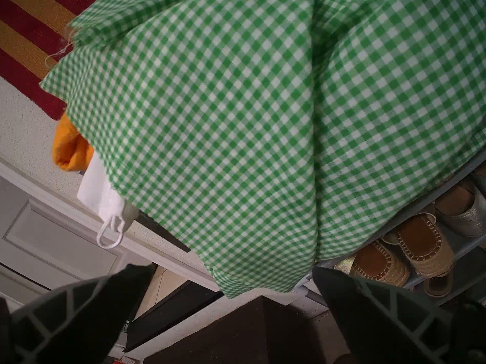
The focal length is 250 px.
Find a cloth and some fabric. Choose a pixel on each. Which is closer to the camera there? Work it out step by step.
Cloth: pixel (268, 102), depth ≈ 10.6 cm
Fabric: pixel (96, 193), depth ≈ 18.7 cm
Depths: 10.6 < 18.7
Closer to the camera: cloth
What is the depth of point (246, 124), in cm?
11.6
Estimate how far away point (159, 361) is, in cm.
120.0
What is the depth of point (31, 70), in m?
0.423
